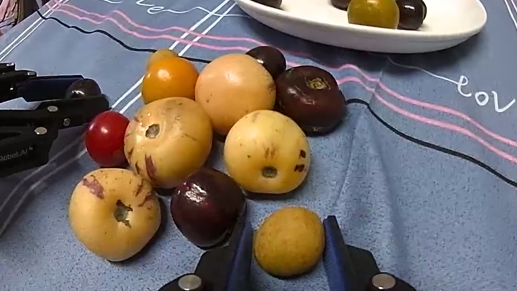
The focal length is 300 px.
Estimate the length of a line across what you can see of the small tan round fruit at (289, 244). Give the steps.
Actual size ~ 2.7 cm
Endpoints: (289, 206), (289, 278)
Apparent size = 278 - 206 = 72 px
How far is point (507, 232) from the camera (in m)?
0.11
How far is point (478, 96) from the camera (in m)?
0.18
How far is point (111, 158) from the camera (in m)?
0.14
